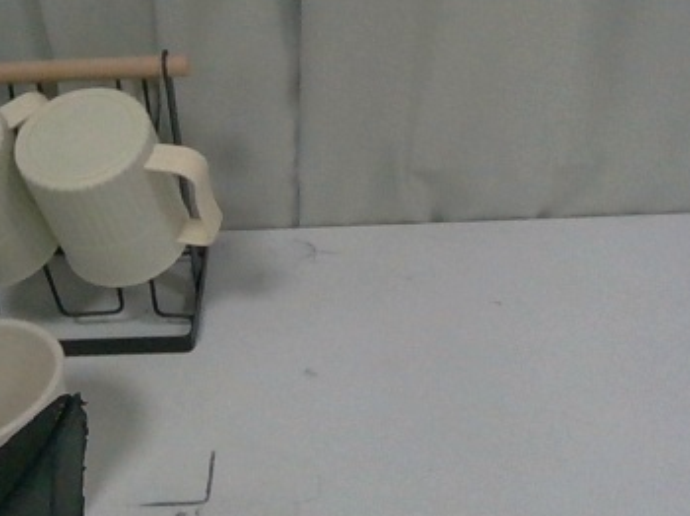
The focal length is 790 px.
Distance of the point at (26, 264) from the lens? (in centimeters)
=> 46.4 centimeters
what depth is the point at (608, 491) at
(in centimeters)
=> 41.9 centimeters
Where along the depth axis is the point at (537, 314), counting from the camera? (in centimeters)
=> 54.5 centimeters
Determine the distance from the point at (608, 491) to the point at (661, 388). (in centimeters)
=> 9.6 centimeters
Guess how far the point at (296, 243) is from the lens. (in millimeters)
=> 619 millimeters
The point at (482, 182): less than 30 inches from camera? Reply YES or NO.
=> YES
